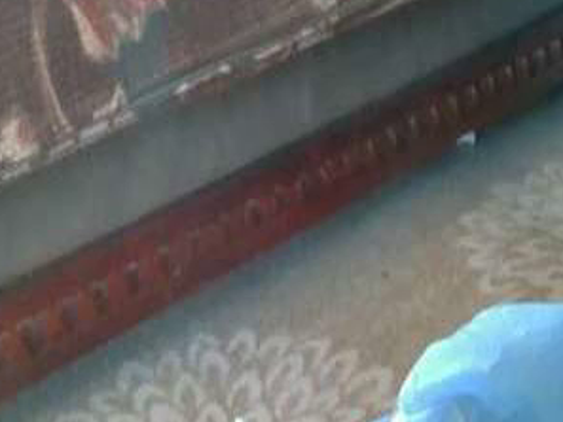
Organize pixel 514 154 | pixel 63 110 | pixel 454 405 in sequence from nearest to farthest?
1. pixel 454 405
2. pixel 63 110
3. pixel 514 154

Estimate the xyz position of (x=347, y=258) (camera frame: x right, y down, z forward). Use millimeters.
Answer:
(91, 52, 889)

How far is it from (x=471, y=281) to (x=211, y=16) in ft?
1.434

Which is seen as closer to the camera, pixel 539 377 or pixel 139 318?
pixel 539 377

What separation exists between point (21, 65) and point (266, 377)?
1.239ft

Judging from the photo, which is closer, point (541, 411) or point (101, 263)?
point (541, 411)

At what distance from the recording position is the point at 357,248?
2.967ft

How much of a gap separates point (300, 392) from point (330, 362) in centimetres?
5.3

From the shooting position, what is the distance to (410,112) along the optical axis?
0.874 meters

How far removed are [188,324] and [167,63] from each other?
33.0 centimetres

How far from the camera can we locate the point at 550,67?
1.040 meters

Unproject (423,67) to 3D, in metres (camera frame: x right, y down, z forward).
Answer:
(0.188, -0.143, 0.886)

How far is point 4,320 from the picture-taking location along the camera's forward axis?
1.879ft

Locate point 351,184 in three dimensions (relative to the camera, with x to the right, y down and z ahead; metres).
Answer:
(0.087, -0.024, 0.819)

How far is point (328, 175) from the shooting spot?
2.601 ft

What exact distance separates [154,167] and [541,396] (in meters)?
0.478

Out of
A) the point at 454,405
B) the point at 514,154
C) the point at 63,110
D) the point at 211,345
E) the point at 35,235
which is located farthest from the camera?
the point at 514,154

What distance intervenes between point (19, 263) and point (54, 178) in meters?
0.072

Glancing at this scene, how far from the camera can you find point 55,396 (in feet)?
2.360

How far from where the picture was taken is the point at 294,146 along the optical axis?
0.769 m

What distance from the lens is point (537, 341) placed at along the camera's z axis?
10.20 inches

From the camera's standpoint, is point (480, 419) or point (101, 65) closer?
point (480, 419)

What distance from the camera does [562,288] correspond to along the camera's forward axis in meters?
0.773
